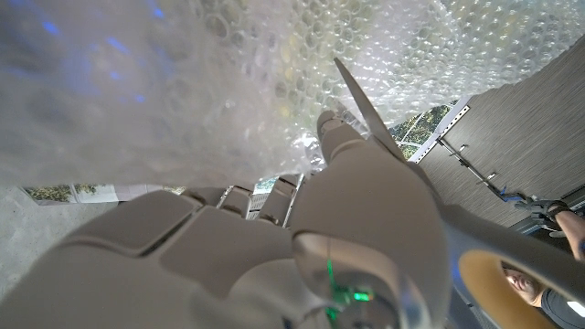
1. checking depth order, the spot at (490, 130) or the spot at (101, 197) nearer the camera?
the spot at (101, 197)
2. How far from the camera would you say the spot at (521, 137) is? Round it.
1.4 meters
3. Depth to the spot at (491, 146), please. Round it.
1.5 meters
4. what is distance of the spot at (507, 212) to the camera
Round it.
1.5 meters
5. How far apart are the spot at (479, 188) and the spot at (490, 130) in real space, point to point? Round it.
0.4 meters
6. Is the spot at (519, 111) more in the foreground than the spot at (479, 188)?
yes
7. Now find how far the spot at (519, 111) is from the spot at (491, 146). Round it.
0.3 meters
8. What's the spatial distance between the spot at (507, 212) and the spot at (521, 137)? Round it.
0.5 meters
